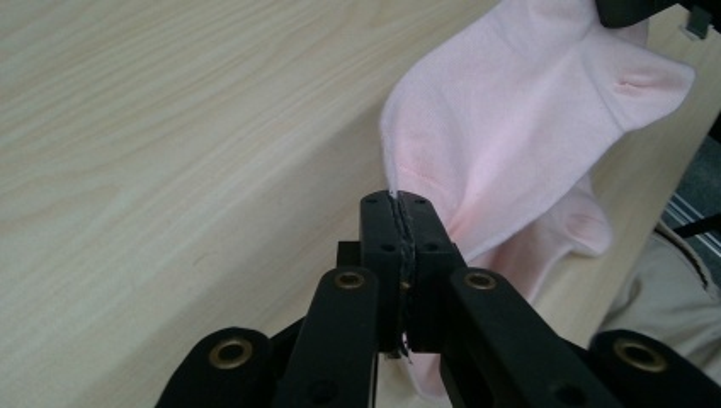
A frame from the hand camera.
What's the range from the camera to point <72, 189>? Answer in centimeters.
18.5
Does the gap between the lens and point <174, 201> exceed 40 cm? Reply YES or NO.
NO
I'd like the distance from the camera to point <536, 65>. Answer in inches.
6.0
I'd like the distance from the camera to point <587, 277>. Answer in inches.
8.8
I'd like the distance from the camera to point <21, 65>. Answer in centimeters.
20.5
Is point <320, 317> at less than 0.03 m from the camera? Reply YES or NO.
NO
